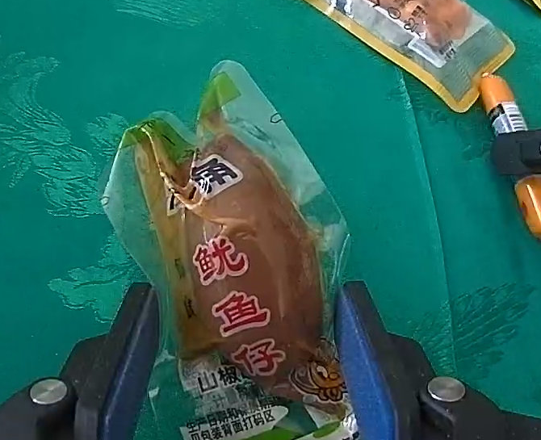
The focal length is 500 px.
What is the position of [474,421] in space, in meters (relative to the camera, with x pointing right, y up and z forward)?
(0.033, -0.033, 0.071)

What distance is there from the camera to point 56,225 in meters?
0.163

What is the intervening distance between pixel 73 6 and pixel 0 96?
6.7 centimetres

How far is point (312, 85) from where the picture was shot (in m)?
0.220

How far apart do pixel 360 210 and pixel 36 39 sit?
166 mm

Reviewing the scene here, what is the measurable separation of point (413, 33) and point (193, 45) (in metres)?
0.111

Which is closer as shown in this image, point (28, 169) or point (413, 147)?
point (28, 169)

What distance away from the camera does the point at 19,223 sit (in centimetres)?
16.0

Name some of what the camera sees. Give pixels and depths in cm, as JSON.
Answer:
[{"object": "green cloth", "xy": [45, 115], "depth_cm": 18.4}, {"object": "sausage", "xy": [534, 195], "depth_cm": 19.3}, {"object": "squid snack packet", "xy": [239, 300], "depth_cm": 10.6}]

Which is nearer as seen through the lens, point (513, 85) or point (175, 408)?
point (175, 408)

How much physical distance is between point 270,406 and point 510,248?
0.138m

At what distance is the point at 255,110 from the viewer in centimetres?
12.4

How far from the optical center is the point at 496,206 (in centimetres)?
20.5

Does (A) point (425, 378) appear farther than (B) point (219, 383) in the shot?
No

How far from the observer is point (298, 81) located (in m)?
0.219

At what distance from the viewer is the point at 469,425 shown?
0.230ft

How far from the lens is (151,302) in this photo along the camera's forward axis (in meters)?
0.102

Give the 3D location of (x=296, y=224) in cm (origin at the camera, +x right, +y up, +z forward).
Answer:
(0.6, -0.1, 11.2)
